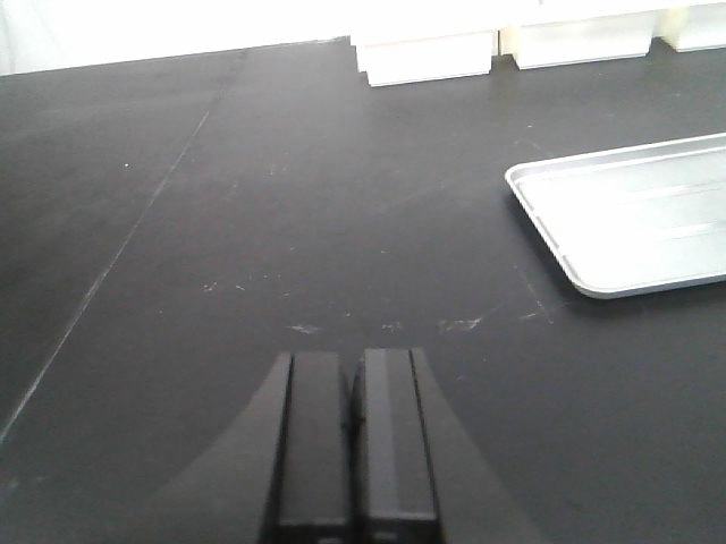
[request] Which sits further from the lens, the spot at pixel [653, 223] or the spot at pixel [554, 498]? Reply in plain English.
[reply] Of the spot at pixel [554, 498] and the spot at pixel [653, 223], the one sitting further away is the spot at pixel [653, 223].
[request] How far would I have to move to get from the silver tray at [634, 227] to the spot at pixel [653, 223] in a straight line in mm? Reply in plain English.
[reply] distance from the silver tray at [634, 227] to the spot at pixel [653, 223] is roughly 12 millimetres
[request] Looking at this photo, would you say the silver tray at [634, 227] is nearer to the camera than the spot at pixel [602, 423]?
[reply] Nope.
